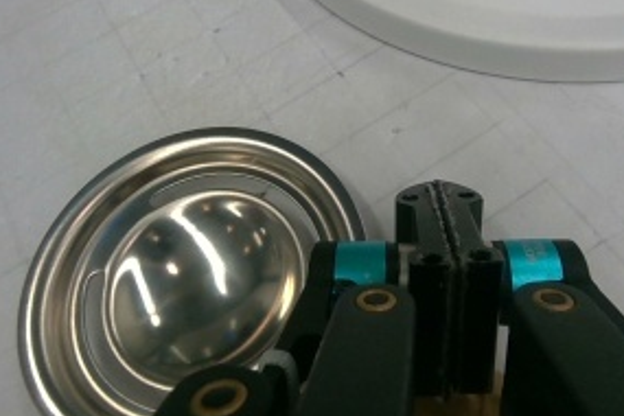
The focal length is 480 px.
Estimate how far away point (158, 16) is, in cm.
14.7
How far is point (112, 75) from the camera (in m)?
0.140
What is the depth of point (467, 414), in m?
0.083
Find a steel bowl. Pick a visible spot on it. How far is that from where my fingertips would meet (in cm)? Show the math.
Where the fingertips would meet: at (421, 242), depth ~ 11.2 cm
Steel bowl: at (165, 283), depth ~ 10.7 cm
Forward = object depth - fingertip depth = 10.7 - 11.2 = -0.5 cm
Right of the fingertips ~ -5.8 cm
Down from the fingertips ~ 0.9 cm
Total distance = sqrt(forward**2 + right**2 + down**2) = sqrt((-0.5)**2 + (-5.8)**2 + 0.9**2) = 5.9 cm
